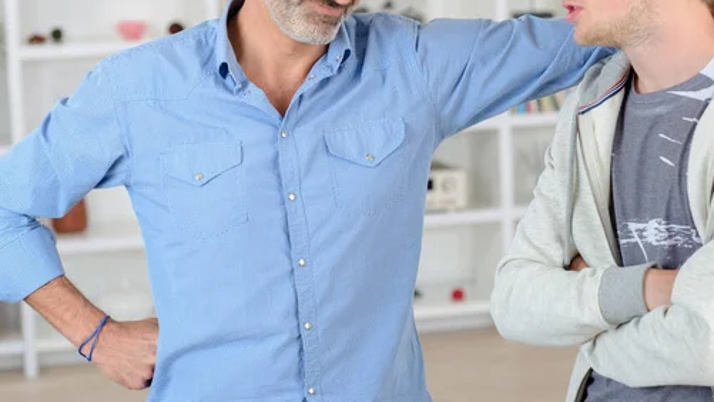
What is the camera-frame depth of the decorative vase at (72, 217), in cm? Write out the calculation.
Edge pixels: (54, 230), (87, 206)
Physical size across the view: about 17.7 cm
Size in pixels = sqrt((87 - 54)^2 + (230 - 206)^2) = 41 px
Focal length: about 1240 px
Distance from the camera = focal length * physical size / size in pixels = 1240 * 17.7 / 41 = 535.3 cm
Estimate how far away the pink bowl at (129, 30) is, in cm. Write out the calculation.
Edge pixels: (116, 27), (147, 27)
Physical size across the view: about 13.9 cm
Size in pixels = 147 - 116 = 31 px
Distance from the camera = focal length * physical size / size in pixels = 1240 * 13.9 / 31 = 556.0 cm
